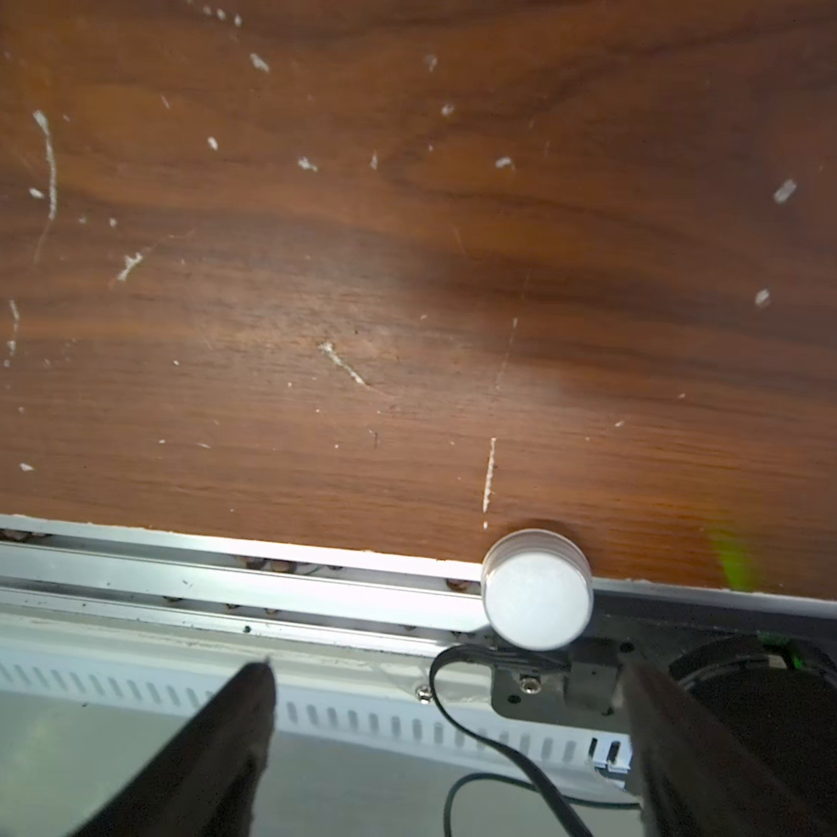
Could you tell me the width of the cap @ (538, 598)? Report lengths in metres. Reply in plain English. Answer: Side to side, the width of the cap @ (538, 598) is about 0.040 m.
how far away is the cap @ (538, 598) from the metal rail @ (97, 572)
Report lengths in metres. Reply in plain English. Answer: The metal rail @ (97, 572) and the cap @ (538, 598) are 0.193 m apart.
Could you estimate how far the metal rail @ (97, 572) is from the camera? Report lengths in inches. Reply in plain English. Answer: The metal rail @ (97, 572) appears at a camera distance of 8.3 in.
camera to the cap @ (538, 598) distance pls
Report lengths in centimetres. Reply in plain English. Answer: Measured from the camera, the cap @ (538, 598) is 17.0 cm away.
